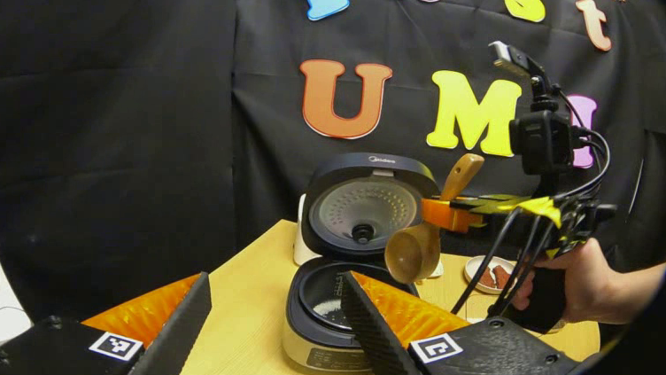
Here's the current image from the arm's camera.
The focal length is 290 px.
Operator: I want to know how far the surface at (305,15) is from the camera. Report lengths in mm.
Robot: 835 mm
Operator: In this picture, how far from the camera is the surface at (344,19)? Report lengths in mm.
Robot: 824 mm
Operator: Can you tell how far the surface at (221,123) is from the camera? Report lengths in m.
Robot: 0.929 m
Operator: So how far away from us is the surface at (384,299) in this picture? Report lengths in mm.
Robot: 124 mm
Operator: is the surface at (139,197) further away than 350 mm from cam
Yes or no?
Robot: yes
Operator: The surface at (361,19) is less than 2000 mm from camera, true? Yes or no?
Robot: yes
